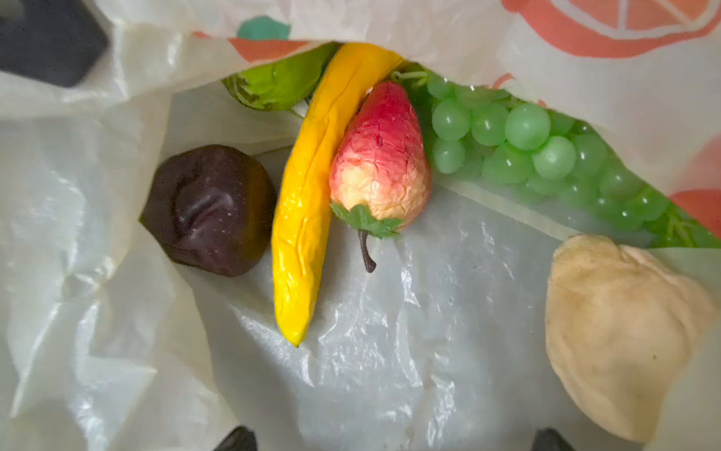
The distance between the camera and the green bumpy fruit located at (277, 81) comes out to 19.2 centimetres.
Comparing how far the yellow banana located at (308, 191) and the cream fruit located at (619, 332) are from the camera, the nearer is the cream fruit.
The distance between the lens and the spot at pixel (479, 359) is 20.6 centimetres.
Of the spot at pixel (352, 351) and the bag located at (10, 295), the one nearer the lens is the bag located at (10, 295).
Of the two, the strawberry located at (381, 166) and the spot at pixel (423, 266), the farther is the spot at pixel (423, 266).
